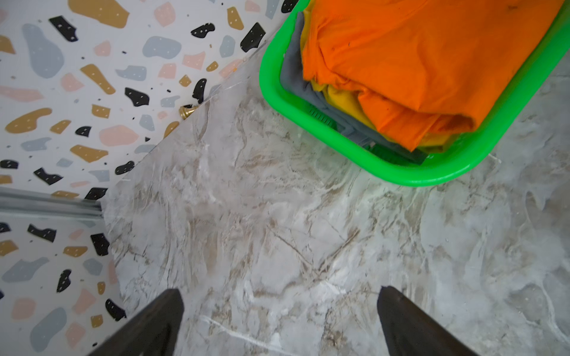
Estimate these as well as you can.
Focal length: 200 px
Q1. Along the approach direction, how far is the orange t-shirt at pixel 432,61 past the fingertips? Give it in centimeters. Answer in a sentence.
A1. Depth-wise, along the approach, the orange t-shirt at pixel 432,61 lies in front of the fingers by 17.2 centimeters.

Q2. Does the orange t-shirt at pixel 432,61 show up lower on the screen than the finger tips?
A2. No.

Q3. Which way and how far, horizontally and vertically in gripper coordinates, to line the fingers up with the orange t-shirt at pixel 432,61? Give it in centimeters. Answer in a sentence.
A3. To line the gripper up with the orange t-shirt at pixel 432,61 in its own frame, it should move 15.4 centimeters to the right and 10.0 centimeters up.

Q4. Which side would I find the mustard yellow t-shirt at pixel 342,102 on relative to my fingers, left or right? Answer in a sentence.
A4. With the gripper as reference, the mustard yellow t-shirt at pixel 342,102 sits to the right.

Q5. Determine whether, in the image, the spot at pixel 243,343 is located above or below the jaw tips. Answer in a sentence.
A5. The spot at pixel 243,343 appears below the jaw tips in the image.

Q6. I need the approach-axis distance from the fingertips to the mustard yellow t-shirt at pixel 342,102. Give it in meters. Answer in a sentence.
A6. The axial distance from the jaws to the mustard yellow t-shirt at pixel 342,102 is 0.203 meters.

